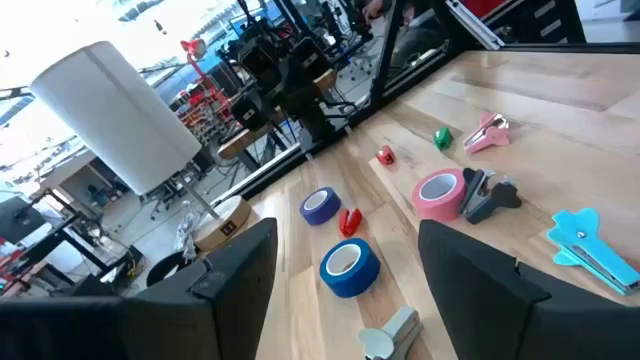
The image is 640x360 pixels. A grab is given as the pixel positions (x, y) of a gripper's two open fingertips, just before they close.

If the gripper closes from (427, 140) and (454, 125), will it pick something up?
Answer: No

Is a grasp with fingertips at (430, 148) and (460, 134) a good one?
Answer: Yes

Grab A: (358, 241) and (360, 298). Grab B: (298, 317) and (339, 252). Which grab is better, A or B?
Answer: A

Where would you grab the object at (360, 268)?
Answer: [[323, 295], [381, 245]]

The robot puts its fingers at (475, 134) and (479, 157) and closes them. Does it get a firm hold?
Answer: Yes

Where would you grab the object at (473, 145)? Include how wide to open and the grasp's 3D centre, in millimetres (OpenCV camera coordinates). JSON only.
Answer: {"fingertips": [[456, 148], [522, 129]], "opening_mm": 77, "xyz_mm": [203, -54, 396]}

